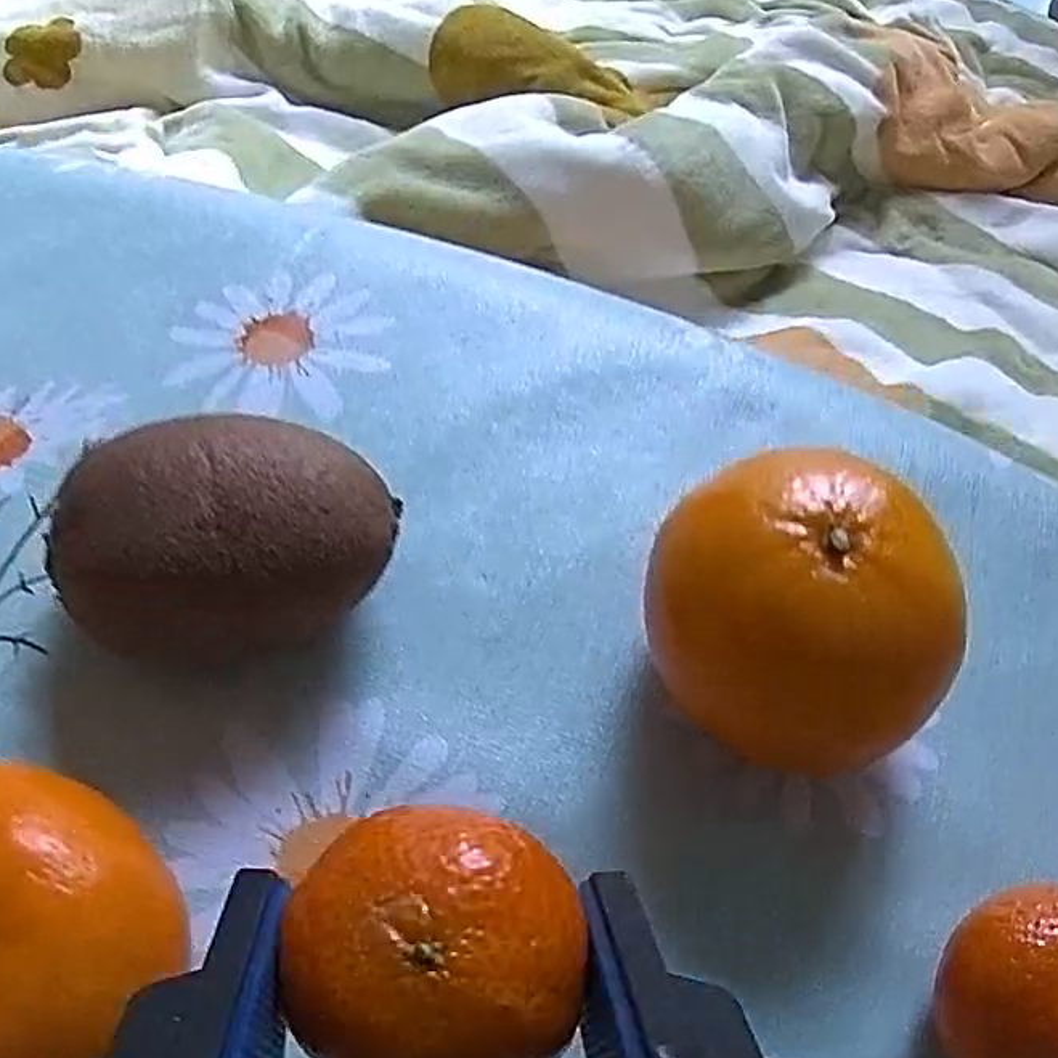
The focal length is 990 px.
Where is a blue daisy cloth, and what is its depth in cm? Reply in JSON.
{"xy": [553, 363], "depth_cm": 23.1}
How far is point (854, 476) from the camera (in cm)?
15.6
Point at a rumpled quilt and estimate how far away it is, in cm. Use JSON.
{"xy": [424, 26], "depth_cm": 56.4}
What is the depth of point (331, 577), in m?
0.175
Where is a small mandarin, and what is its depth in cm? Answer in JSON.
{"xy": [432, 957], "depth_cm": 9.8}
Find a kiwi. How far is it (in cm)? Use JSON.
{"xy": [223, 535], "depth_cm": 16.6}
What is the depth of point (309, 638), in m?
0.184
